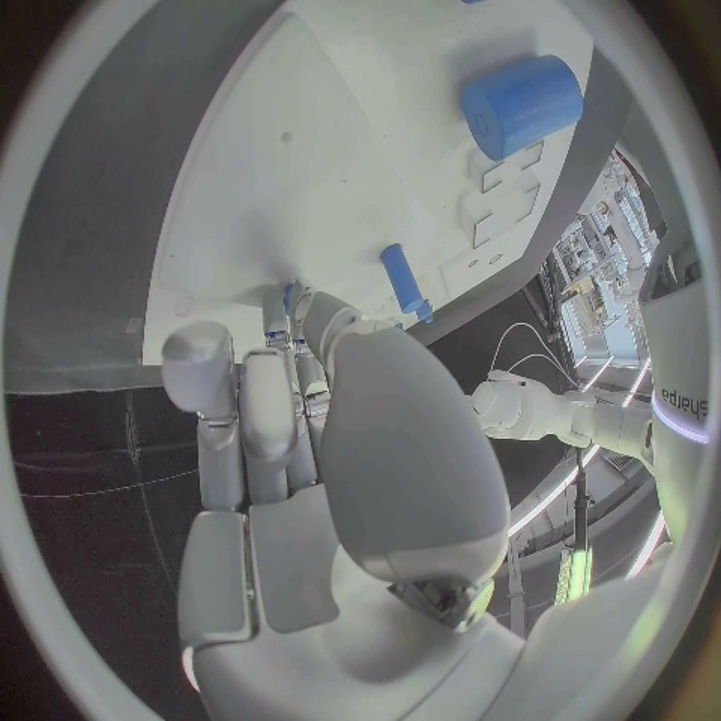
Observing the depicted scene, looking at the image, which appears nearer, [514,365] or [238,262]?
[238,262]

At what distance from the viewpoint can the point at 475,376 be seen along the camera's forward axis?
2.284ft

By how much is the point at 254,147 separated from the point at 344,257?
87mm

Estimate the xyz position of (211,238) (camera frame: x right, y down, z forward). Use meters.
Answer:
(-0.071, -0.049, 0.080)

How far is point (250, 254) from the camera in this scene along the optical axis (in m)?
0.100

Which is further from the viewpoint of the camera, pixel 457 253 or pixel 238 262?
pixel 457 253

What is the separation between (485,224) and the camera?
0.129 meters

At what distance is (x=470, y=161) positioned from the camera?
93 millimetres

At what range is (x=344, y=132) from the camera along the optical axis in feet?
0.215

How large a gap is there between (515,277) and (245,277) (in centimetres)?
57.3

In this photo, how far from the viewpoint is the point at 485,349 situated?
2.228 feet

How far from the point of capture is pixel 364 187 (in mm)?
91

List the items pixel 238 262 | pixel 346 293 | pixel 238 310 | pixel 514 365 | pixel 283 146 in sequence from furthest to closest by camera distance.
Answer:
pixel 514 365, pixel 346 293, pixel 238 310, pixel 238 262, pixel 283 146

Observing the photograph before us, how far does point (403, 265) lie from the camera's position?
129mm

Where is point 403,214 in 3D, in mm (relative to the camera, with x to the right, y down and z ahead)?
(33, -78, 119)

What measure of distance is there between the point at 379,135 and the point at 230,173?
2.59 inches

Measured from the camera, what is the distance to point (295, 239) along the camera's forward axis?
0.105m

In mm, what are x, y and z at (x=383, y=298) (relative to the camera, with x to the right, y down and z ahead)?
(34, -57, 227)

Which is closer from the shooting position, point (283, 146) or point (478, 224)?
point (283, 146)

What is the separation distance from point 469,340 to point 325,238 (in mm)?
752

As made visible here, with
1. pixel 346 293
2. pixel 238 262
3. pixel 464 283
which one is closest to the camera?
pixel 238 262

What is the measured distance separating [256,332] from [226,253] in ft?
0.290

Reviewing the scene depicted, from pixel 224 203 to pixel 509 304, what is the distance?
0.873 m
